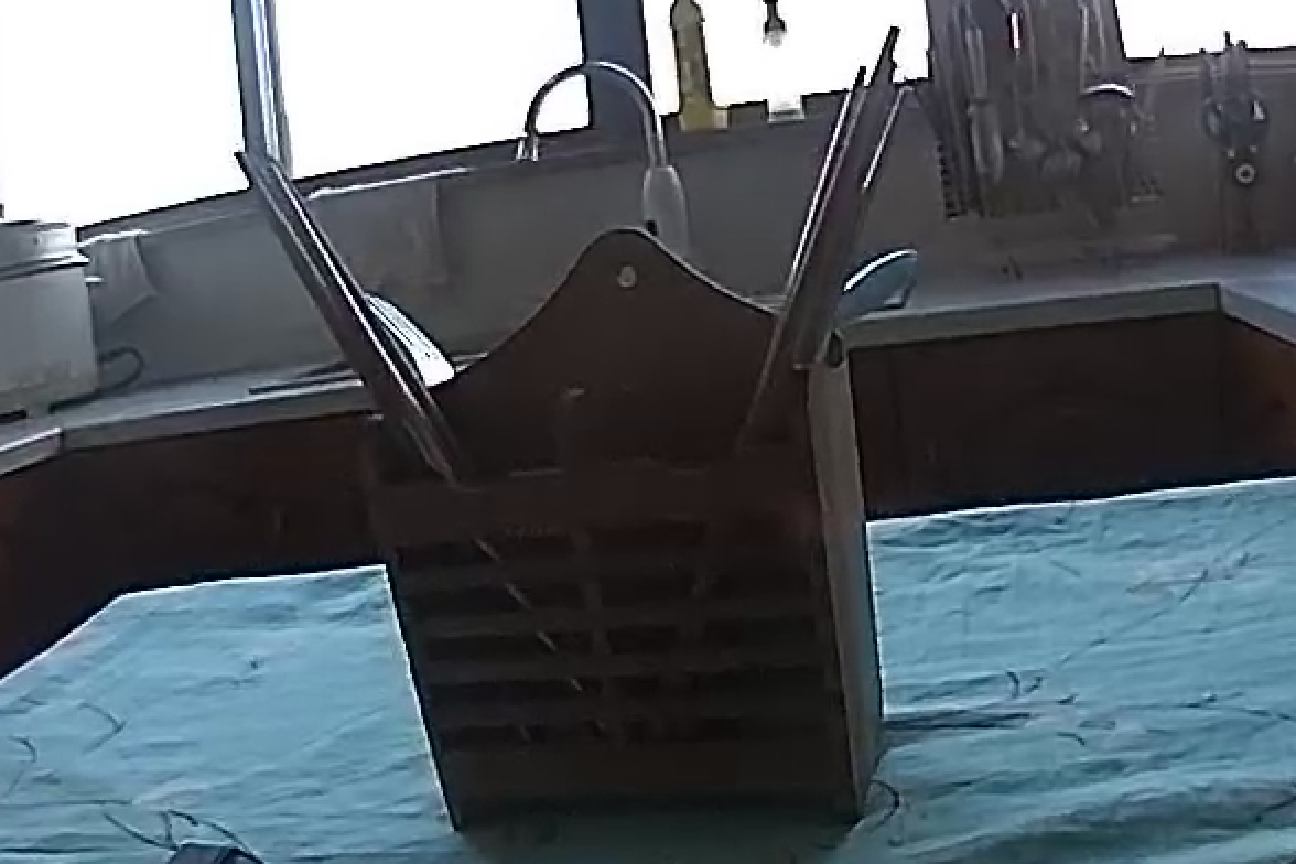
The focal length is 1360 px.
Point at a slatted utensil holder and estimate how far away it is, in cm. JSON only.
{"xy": [633, 613], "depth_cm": 40.4}
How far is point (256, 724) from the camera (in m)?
0.538
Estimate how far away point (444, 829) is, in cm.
42.6
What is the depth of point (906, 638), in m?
0.559
